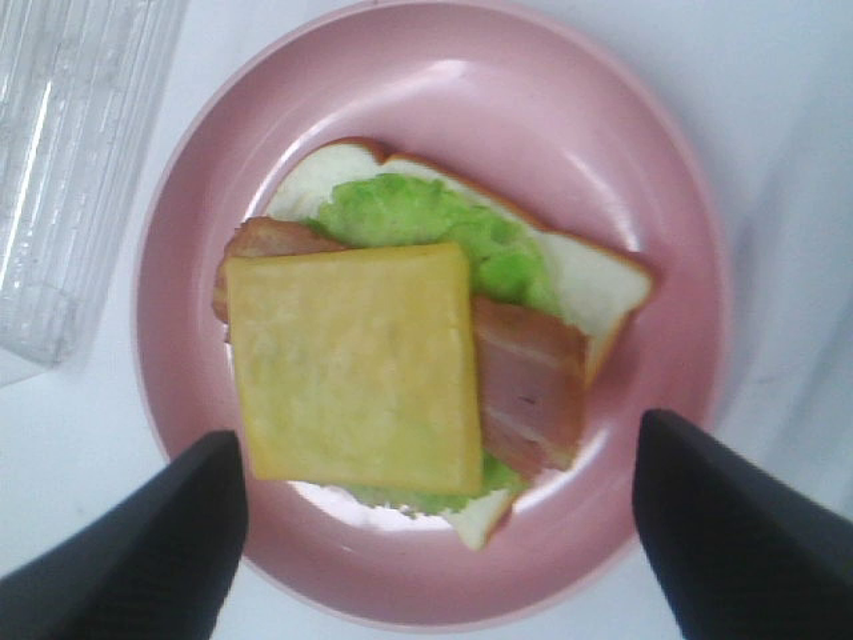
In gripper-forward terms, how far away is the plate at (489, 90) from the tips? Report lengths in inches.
5.4
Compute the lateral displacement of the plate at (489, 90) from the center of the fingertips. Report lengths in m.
right by 0.024
